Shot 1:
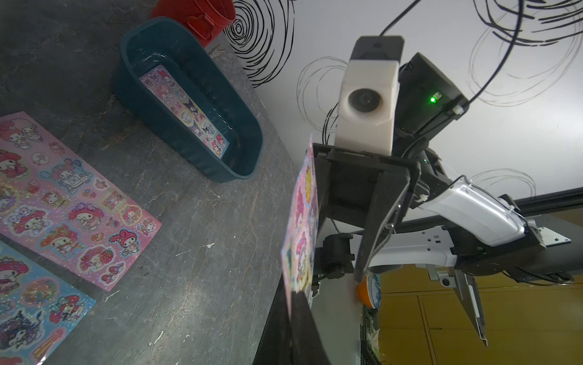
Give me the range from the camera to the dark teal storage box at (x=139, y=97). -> approximately 10.1 in
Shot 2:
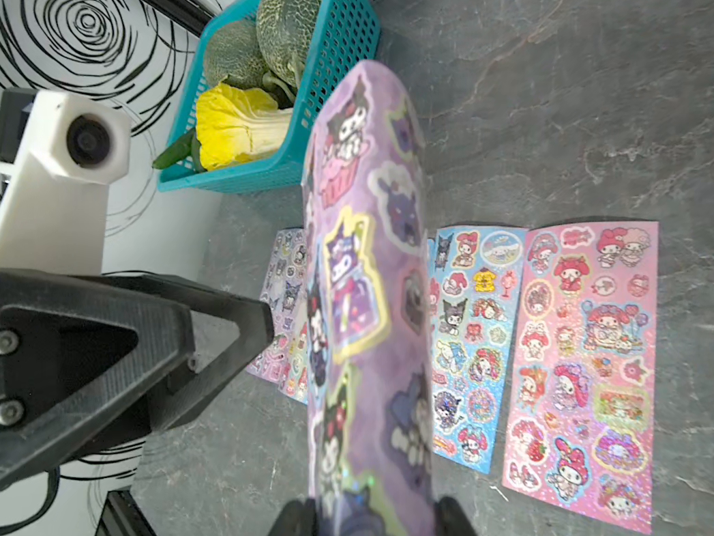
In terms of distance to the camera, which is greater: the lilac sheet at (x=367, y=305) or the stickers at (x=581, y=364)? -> the stickers
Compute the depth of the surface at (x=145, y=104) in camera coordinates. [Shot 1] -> approximately 10.3 in
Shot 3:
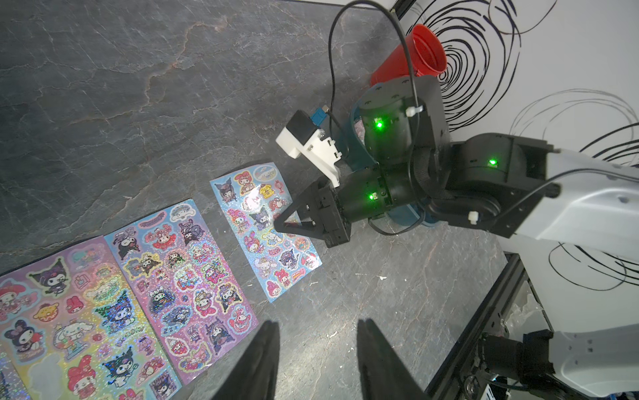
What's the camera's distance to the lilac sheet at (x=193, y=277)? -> approximately 10.2 in
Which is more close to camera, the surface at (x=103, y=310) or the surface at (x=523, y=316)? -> the surface at (x=103, y=310)
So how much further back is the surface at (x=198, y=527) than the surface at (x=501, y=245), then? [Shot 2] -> approximately 8.0 in
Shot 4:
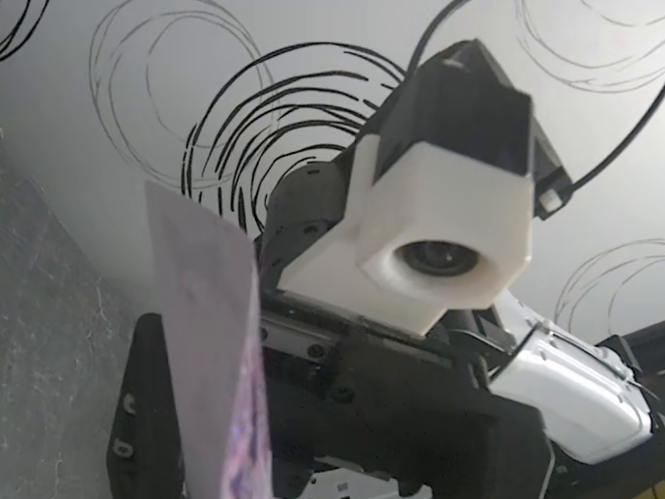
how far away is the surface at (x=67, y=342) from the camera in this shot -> approximately 24.0 in
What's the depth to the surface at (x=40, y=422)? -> approximately 21.0 in
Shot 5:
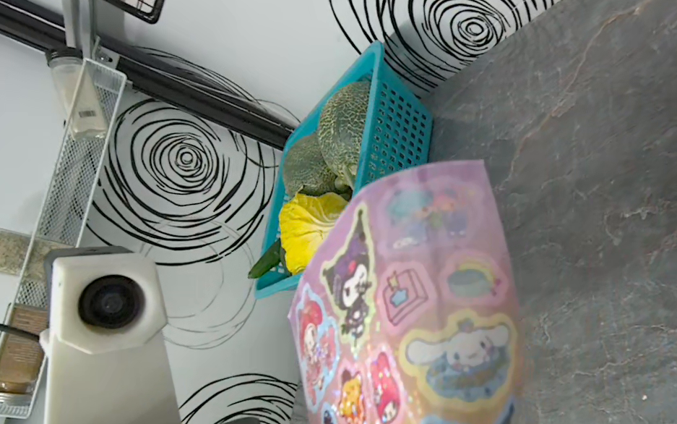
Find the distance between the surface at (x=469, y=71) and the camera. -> approximately 23.4 in
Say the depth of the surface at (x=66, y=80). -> approximately 29.9 in
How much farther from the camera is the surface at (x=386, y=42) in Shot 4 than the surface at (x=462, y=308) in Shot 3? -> 8.0 in
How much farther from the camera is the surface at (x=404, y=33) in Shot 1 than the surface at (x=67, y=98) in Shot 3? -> 9.9 in
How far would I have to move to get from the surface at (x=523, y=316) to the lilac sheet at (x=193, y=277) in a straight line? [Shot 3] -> approximately 29.8 in
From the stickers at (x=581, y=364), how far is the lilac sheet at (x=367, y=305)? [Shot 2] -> approximately 10.0 in
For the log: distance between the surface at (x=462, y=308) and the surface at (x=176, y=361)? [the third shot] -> approximately 20.3 in
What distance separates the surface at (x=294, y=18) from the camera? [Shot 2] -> approximately 18.8 in
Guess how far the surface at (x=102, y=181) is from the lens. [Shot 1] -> approximately 9.5 in
